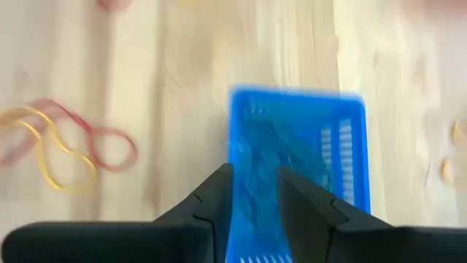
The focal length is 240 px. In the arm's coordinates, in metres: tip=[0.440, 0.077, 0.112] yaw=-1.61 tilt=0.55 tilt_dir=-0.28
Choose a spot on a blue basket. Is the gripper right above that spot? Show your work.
Blue basket: at (318, 116)
Where the gripper would land: (227, 173)
Error right in the image ≈ 0.081 m
Error up in the image ≈ 0.051 m
Image right, in the arm's axes = (cos(yaw), sin(yaw)) = (cos(-1.61), sin(-1.61)) = (-0.039, -0.999)
Image up, in the arm's axes = (-sin(yaw), cos(yaw)) = (0.999, -0.039)
Move = error right · image right + error up · image up = 0.081 · (-0.039, -0.999) + 0.051 · (0.999, -0.039) = (0.048, -0.083) m
Goal = tip + move = (0.440, 0.077) + (0.048, -0.083) = (0.488, -0.006) m
Distance to move = √(0.048² + (-0.083)²) = 0.096 m
Lined up (within 0.02 m)? 0.096 ≥ 0.02, so no
